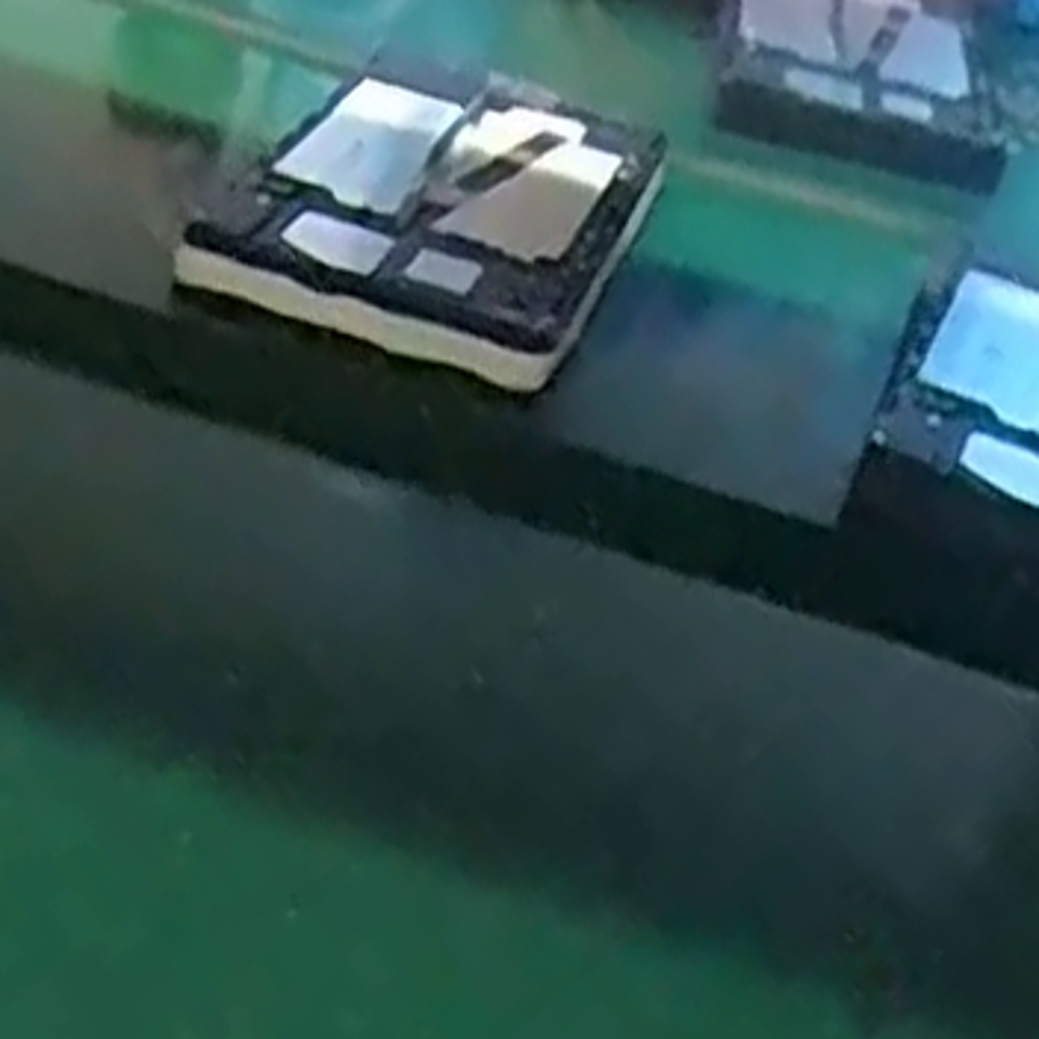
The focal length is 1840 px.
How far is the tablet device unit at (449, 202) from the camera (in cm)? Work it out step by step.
Edges: (186, 220), (576, 346)
True span ~ 18.0 cm
Span in the image = sqrt((576 - 186)**2 + (346 - 220)**2) = 410 px
Distance from the camera = focal length * true span / span in the image = 1840 * 18.0 / 410 = 80.8 cm
